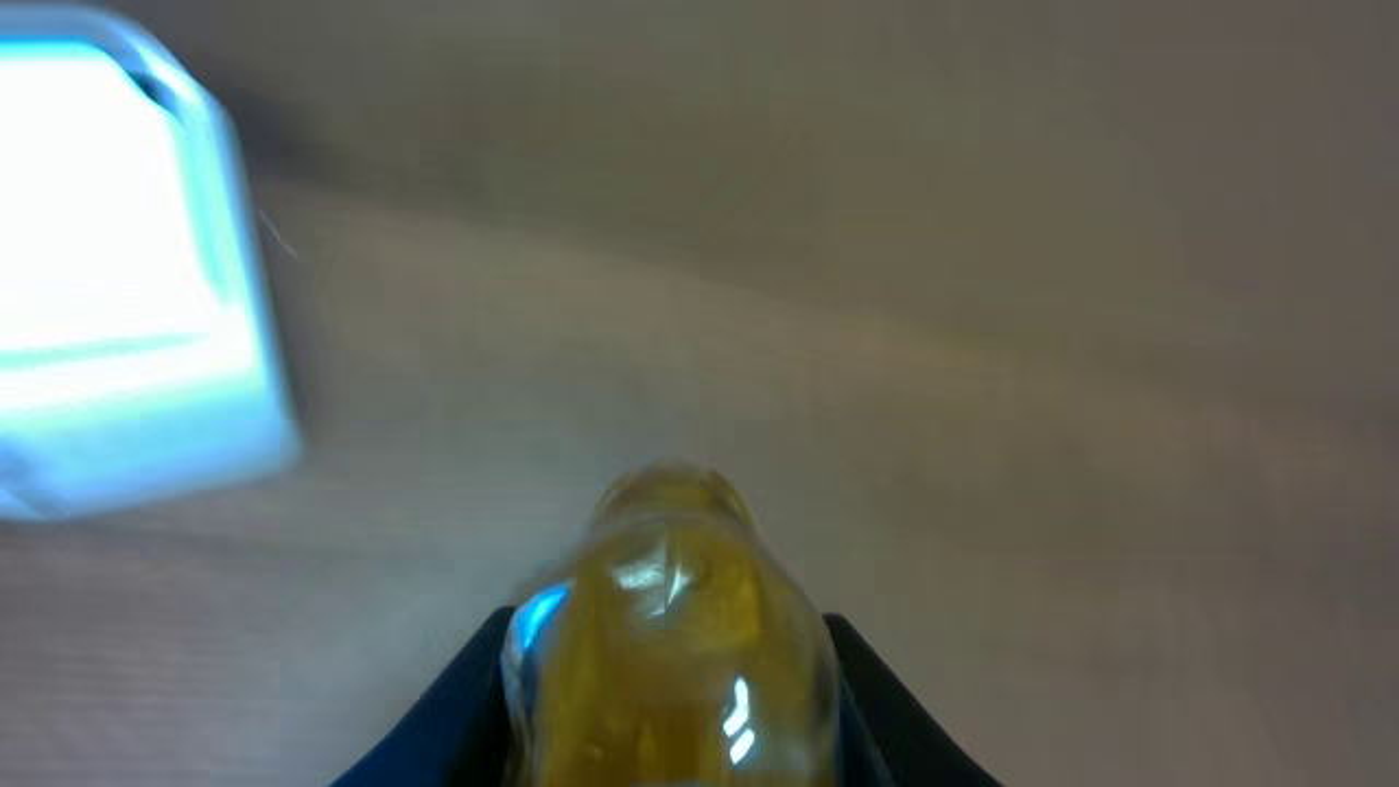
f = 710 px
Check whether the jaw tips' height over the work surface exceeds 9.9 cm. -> yes
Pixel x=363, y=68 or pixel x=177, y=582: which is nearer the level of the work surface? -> pixel x=177, y=582
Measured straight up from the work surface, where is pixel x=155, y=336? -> 4.5 cm
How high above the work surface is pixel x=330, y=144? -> 1.6 cm
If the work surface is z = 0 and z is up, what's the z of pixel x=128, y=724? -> 0.0 cm
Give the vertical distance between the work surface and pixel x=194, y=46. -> 3.3 cm
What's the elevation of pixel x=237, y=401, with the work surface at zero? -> 2.0 cm
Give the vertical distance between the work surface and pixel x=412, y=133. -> 1.7 cm
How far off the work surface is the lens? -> 26.8 cm
